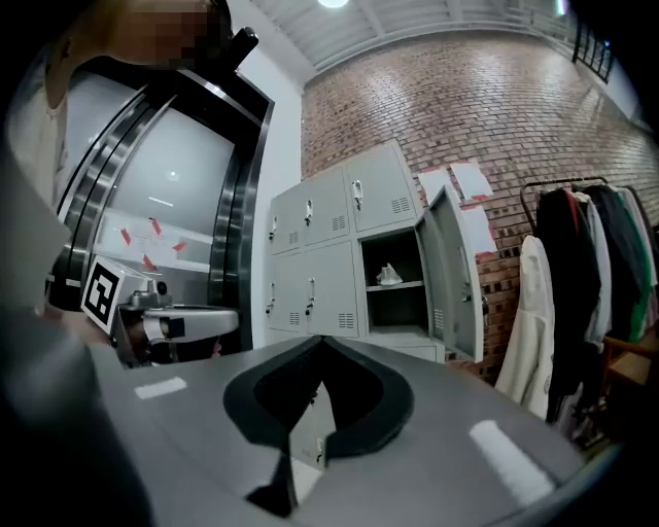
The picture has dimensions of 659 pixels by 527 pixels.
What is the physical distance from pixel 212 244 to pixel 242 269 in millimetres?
307

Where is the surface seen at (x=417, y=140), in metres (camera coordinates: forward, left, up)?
(0.977, -0.716, 0.984)

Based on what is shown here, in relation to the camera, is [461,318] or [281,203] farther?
[281,203]

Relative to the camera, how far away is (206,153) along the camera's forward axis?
2.848ft

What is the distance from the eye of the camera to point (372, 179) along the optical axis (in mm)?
684

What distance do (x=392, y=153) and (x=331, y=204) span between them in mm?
405

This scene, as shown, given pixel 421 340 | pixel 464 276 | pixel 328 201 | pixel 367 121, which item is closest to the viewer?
pixel 464 276

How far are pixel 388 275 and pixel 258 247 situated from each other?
2.607 ft

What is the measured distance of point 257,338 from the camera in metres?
0.822

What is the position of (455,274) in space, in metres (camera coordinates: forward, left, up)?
(0.337, -0.326, -0.034)

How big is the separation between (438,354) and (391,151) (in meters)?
0.903

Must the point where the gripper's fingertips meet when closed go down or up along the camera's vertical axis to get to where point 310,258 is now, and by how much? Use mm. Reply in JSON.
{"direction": "up", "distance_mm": 66}

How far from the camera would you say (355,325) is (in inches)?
24.19

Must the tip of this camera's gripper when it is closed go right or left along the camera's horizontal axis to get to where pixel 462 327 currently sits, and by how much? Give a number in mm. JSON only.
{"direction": "right", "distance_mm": 335}

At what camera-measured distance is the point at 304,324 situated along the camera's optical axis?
741 millimetres

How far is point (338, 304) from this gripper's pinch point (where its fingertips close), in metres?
0.582

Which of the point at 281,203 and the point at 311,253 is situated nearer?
the point at 311,253

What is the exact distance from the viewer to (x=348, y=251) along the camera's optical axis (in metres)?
0.688

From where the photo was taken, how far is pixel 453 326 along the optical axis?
338 millimetres

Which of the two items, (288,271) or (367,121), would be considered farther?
(367,121)

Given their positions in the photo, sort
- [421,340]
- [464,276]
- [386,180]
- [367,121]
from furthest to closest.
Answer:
[367,121]
[386,180]
[421,340]
[464,276]

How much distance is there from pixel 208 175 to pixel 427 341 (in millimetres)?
1594

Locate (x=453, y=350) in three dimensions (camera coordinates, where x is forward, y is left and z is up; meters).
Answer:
(0.314, -0.329, -0.237)

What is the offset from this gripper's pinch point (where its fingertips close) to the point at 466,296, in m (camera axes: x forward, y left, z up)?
(0.174, -0.319, -0.028)

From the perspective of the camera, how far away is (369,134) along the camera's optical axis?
3.986 feet

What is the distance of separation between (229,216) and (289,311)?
32.05 inches

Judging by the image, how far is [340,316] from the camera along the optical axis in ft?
2.148
